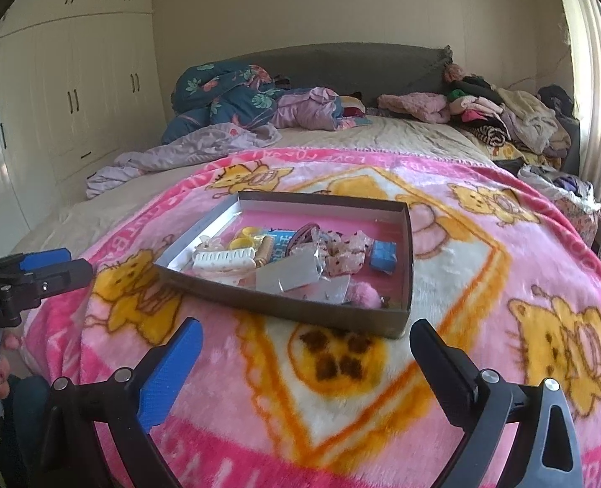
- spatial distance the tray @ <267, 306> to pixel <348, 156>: 58.8 centimeters
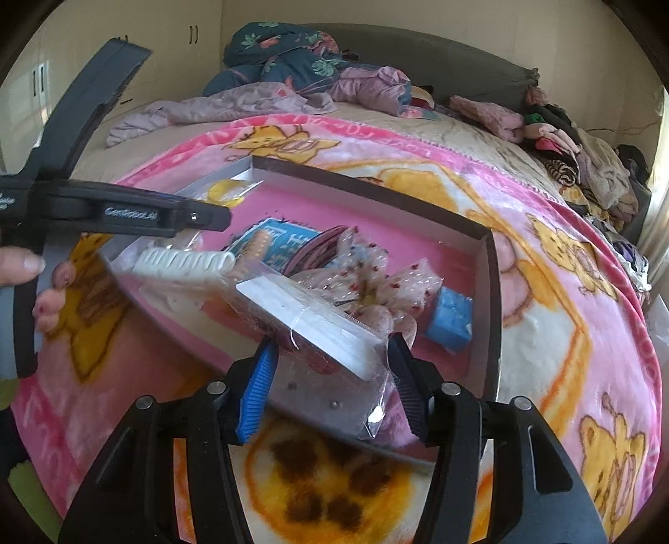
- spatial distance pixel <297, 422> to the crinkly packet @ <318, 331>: 6.4 centimeters
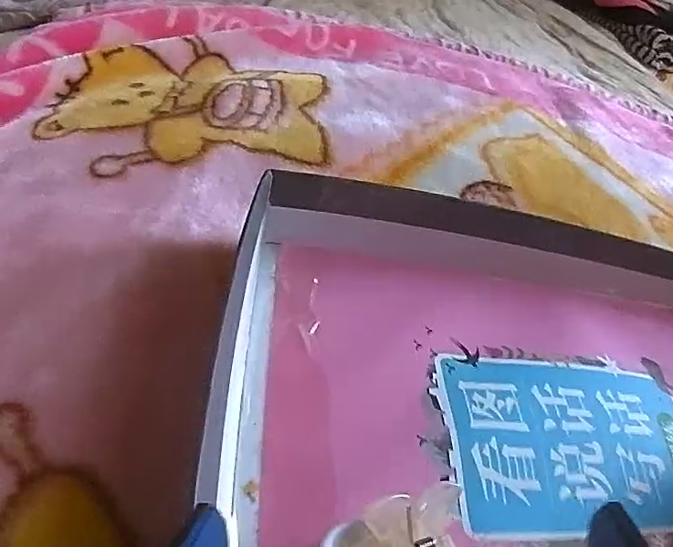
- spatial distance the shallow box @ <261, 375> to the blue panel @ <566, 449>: 12.1 centimeters
